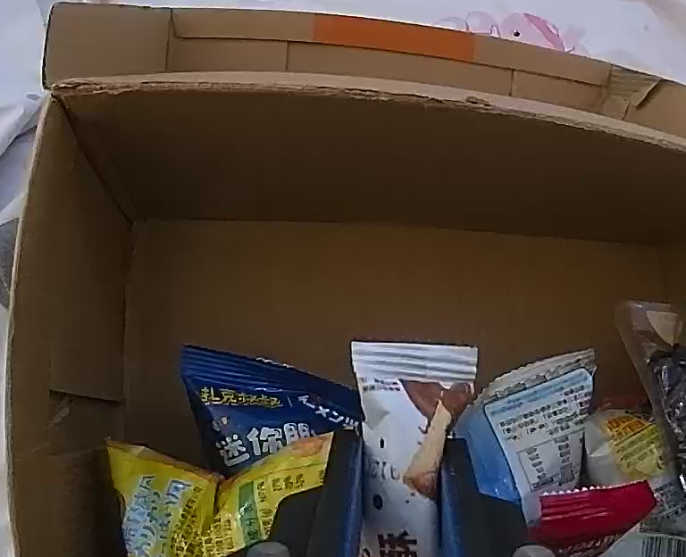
1. The surface at x=602, y=500 is how far from the camera, in millimeters? Digits only.
142
2. The surface at x=640, y=172 vs the surface at x=430, y=305: is the first one farther from the camera? Reply YES or NO.
NO
3. Of the surface at x=5, y=252 and the surface at x=75, y=341, which is a longer way from the camera?
surface at x=5, y=252
4. How far does the surface at x=275, y=469 lie from the point of view of this shot, in millimeters? Digits only.
144
5. I want to know how far the surface at x=262, y=136 is from the camera. Answer in millimeters. Digits only.
167
6. What is the distance between the surface at x=5, y=252 and the surface at x=275, y=469, measured point to point, in millimeters? Digits only.
186
